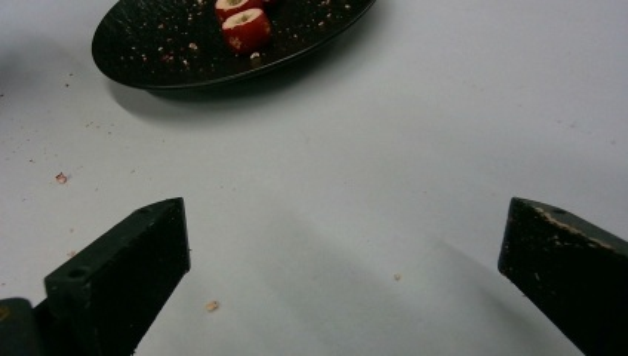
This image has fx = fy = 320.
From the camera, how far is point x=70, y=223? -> 15.8 centimeters, roughly.
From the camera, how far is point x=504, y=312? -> 10.2 centimeters, roughly.
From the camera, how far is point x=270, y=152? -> 16.2 centimeters, roughly.
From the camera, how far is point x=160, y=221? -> 7.5 centimeters, roughly.
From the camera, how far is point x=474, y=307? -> 10.4 centimeters, roughly.
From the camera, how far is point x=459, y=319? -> 10.3 centimeters, roughly.
